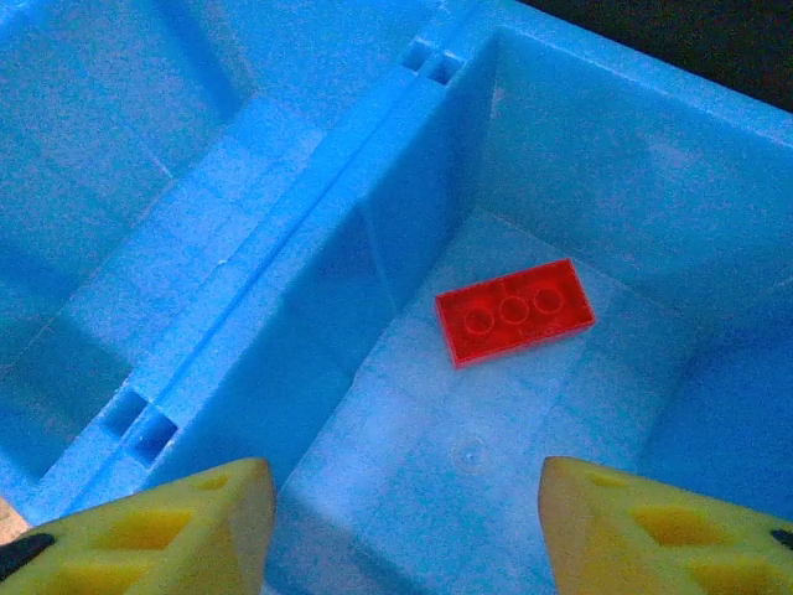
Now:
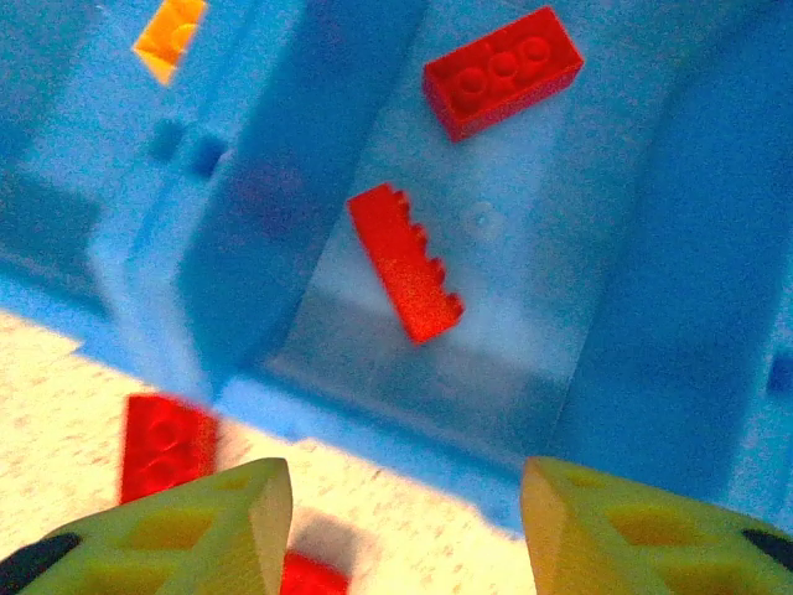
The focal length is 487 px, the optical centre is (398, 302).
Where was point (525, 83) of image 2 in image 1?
[534, 329]
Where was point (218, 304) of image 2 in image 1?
hidden
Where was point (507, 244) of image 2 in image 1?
[492, 487]
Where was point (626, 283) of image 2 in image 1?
hidden
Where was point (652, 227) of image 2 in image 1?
hidden
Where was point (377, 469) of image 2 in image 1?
out of view
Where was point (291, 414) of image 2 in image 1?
out of view
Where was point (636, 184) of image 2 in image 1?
[641, 447]
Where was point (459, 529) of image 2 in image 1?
out of view
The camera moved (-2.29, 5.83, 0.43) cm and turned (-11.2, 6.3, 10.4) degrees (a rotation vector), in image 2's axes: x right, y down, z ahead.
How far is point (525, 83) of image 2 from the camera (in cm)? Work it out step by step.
Match in image 1: (534, 329)
Lens distortion: small
Corrected for the turn = (534, 329) rotated by (11.2, -6.3, -10.4) degrees = (473, 214)
Disparity in y = 214 - 83 = 131 px
Pixels from centre = 214 - 302 = -88 px
Depth = (focal length * move down - pixels from centre * move ahead) / disparity = (487 * 5.83 - (-88) * 0.43) / 131 = (2839.21 - (-37.84)) / 131 = 2877.05 / 131 = 22.0 cm
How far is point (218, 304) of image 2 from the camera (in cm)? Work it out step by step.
Match in image 1: hidden, so can't triangulate
Depth by eye ~ 13.7 cm
